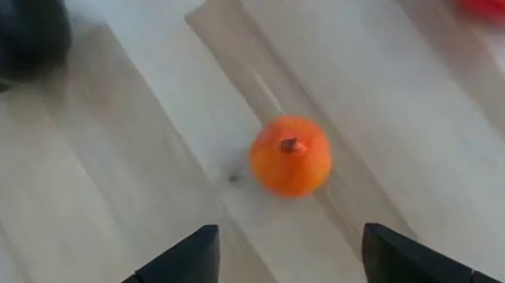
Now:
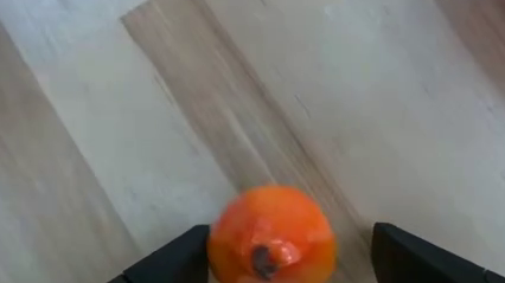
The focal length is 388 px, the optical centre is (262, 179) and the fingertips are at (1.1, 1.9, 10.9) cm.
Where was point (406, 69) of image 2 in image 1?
[378, 47]
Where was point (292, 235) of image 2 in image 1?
[303, 139]
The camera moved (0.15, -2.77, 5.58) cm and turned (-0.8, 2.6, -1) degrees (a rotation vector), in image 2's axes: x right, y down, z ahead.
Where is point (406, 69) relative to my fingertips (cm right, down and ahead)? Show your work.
Same point in image 1: (378, 47)
Lens distortion: small
With the camera's turn undone = (378, 47) rotated by (0.8, -2.6, 1) degrees = (362, 45)
Shift in x = 362 − 406 = -44 px
Pixels from centre = 362 − 262 = 100 px
Depth = (focal length × move right − pixels from centre × move ahead) ÷ shift = (388 × 0.15 − 100 × 5.58) ÷ (-44) = (58.2 − 558) ÷ (-44) = -499.8 ÷ (-44) = 11.4 cm
Right of the camera = (x − centre x) × depth ÷ focal length = (406 − 262) × 11.4 ÷ 388 = 4.2 cm
Down from the camera = (y − centre y) × depth ÷ focal length = (69 − 179) × 11.4 ÷ 388 = -3.2 cm
Offset = (right, down, depth) − fingertips = (4.2, -3.2, 11.4) − (1.1, 1.9, 10.9) = (3.1, -5.1, 0.5) cm
Is that point where the fingertips would close? no
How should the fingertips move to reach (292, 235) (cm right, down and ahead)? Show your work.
Same point in image 1: (303, 139)
Lens distortion: small
With the camera's turn undone = (303, 139) rotated by (0.8, -2.6, 1) degrees = (286, 134)
Shift in y = 134 − 235 = -101 px
Pixels from centre = 134 − 179 = -45 px
Depth = (focal length × move down − pixels from centre × move ahead) ÷ shift = (388 × (-2.77) − (-45) × 5.58) ÷ (-101) = (-1074.76 − (-251.1)) ÷ (-101) = -823.66 ÷ (-101) = 8.2 cm
Right of the camera = (x − centre x) × depth ÷ focal length = (292 − 262) × 8.2 ÷ 388 = 0.6 cm
Down from the camera = (y − centre y) × depth ÷ focal length = (235 − 179) × 8.2 ÷ 388 = 1.2 cm
Offset = (right, down, depth) − fingertips = (0.6, 1.2, 8.2) − (1.1, 1.9, 10.9) = (-0.5, -0.7, -2.7) cm
Is that point where the fingertips would close? maybe
